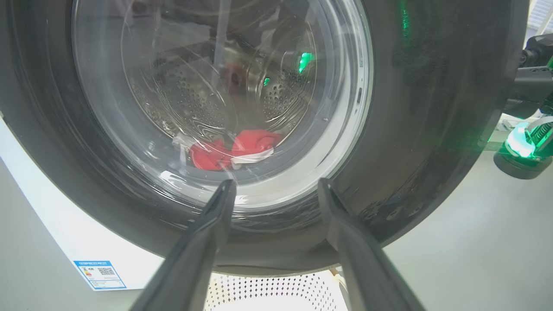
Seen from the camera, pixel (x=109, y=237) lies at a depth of 35cm.
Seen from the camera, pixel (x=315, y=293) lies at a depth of 45cm.
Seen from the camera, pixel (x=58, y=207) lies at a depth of 31cm.
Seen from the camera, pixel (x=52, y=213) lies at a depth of 31cm.
